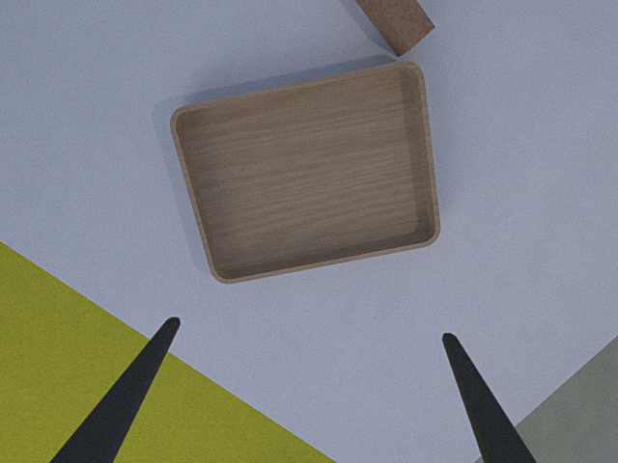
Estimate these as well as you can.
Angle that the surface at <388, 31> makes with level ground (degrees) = 90 degrees
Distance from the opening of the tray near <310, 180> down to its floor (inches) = 0.9 inches
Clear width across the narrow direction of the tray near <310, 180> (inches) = 6.8 inches
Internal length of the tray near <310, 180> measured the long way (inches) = 9.2 inches
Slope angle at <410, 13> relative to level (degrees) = 0 degrees
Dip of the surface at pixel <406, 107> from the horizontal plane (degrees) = 0 degrees
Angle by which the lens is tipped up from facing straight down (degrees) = 16 degrees
